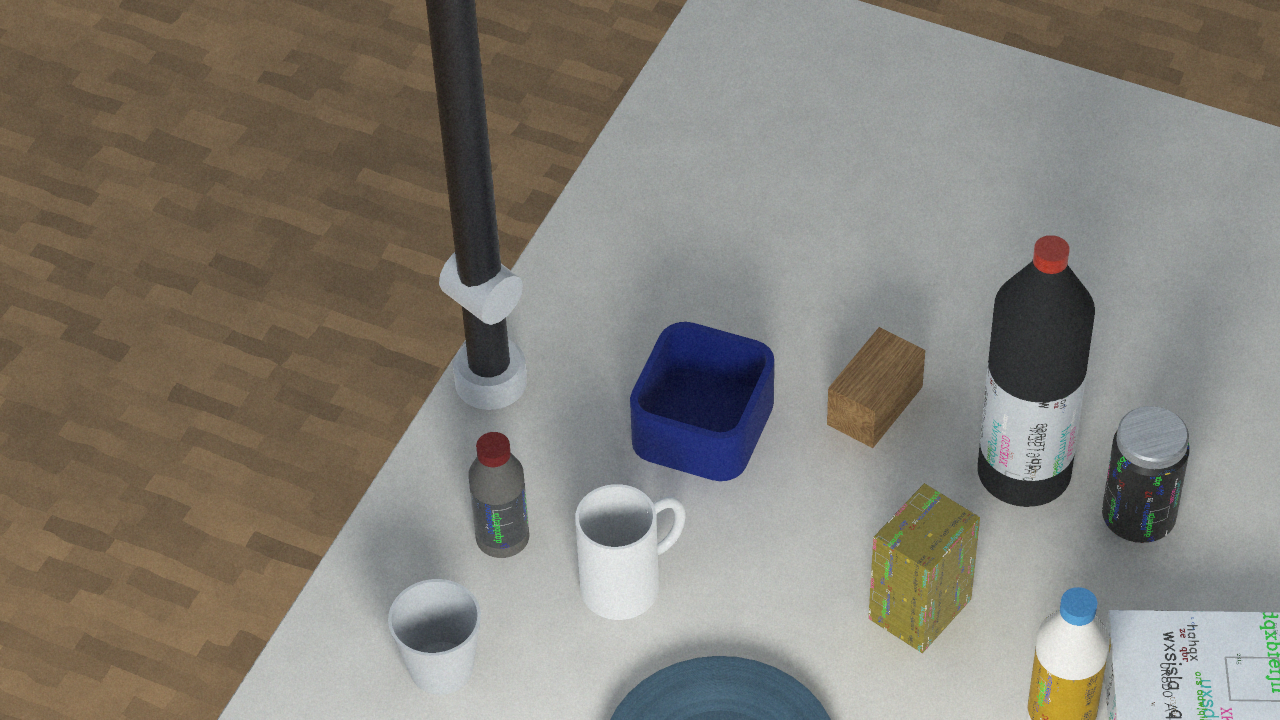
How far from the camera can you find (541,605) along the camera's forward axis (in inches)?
104.84

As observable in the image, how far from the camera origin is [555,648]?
2.633 m

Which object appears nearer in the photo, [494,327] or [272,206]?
[494,327]

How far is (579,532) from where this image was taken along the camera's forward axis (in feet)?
8.467

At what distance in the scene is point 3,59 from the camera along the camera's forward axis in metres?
4.105

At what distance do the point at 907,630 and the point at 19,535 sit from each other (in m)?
1.389

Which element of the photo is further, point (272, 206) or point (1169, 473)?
point (272, 206)

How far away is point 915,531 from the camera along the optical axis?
2548 mm

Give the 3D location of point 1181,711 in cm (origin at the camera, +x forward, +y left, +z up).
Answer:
(250.5, -46.2, -30.0)

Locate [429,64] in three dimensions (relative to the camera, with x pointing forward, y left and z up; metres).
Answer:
(4.077, 0.292, 0.410)

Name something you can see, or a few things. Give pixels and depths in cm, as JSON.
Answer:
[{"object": "jar", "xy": [1146, 474], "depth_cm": 260.6}, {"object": "block", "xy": [875, 387], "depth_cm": 274.2}]

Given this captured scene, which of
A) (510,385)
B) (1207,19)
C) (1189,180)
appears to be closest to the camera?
(510,385)

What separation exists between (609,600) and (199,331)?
1.295 meters

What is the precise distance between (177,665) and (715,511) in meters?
0.977

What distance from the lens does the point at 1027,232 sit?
2.935 meters

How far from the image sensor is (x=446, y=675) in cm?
257.2

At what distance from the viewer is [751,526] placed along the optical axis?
2.713 metres

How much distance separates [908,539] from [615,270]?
0.516 meters
